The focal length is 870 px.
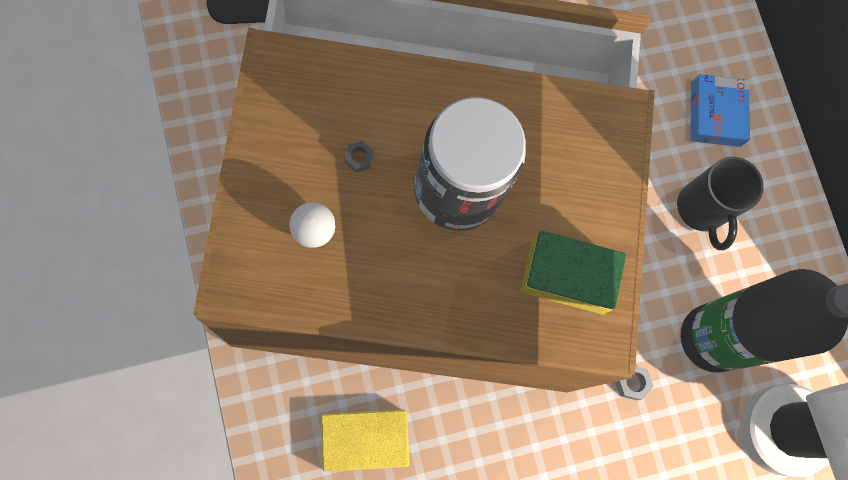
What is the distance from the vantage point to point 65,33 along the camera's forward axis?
2023mm

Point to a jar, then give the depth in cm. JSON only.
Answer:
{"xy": [468, 163], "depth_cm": 71.8}

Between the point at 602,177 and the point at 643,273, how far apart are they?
0.942 feet

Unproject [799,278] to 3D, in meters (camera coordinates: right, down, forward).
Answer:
(0.376, 0.039, 0.871)

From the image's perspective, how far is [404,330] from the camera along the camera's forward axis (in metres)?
0.824

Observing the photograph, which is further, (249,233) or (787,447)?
(787,447)

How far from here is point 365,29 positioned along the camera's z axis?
3.295 ft

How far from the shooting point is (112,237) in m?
1.925

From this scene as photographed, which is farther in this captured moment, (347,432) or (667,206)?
(667,206)

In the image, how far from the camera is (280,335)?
86.4 cm

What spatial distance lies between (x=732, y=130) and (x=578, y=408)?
0.419m

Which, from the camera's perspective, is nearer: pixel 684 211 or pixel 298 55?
pixel 298 55

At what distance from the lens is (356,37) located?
1019mm

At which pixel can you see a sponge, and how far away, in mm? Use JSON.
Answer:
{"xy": [573, 272], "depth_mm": 811}

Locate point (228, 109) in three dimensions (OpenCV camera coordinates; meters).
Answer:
(-0.253, -0.169, 1.125)

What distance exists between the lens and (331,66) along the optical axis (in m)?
0.878

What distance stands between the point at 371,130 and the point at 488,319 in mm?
220

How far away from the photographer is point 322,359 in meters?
1.063

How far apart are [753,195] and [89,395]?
4.634ft
